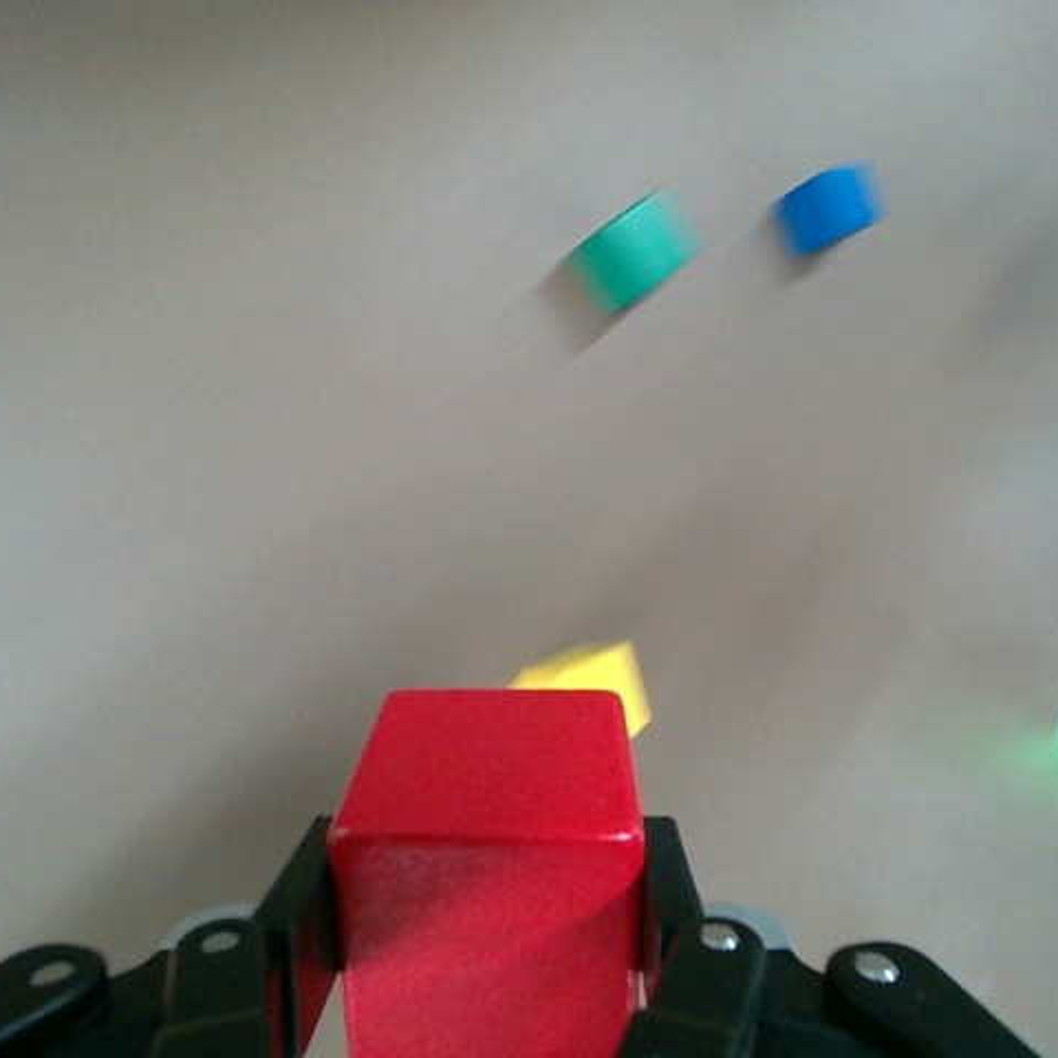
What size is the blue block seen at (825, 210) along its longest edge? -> 2.9 inches
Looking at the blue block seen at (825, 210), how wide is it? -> 2.0 inches
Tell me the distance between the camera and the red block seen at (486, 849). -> 5.1 inches
